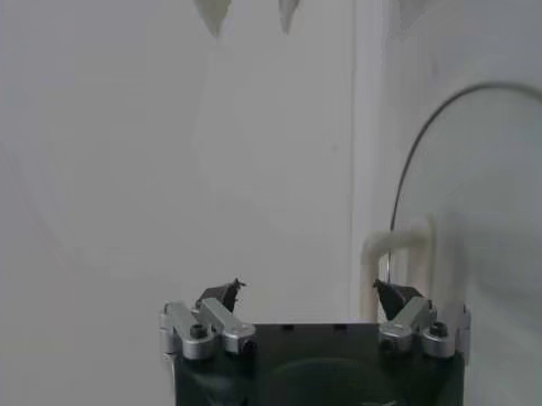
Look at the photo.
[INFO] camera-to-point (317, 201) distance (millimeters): 596
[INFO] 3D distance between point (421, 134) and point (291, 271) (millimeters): 329
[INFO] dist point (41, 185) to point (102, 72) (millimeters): 198
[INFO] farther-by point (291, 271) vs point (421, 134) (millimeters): 255
